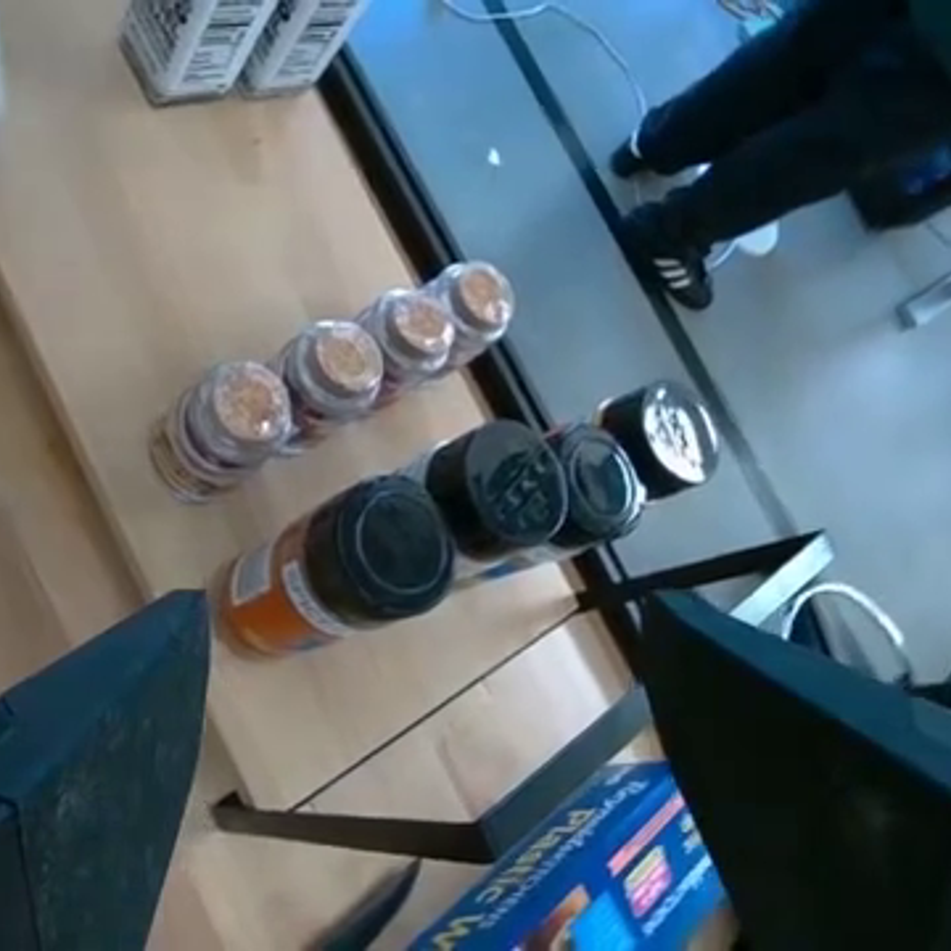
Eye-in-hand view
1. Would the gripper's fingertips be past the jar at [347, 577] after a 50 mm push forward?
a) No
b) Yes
a
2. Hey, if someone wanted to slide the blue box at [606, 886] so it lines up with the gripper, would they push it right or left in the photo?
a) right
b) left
b
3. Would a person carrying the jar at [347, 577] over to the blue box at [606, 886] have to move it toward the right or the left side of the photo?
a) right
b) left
a
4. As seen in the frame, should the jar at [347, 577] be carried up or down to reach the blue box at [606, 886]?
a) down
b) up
a
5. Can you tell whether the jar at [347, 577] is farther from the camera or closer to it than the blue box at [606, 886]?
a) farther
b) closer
b
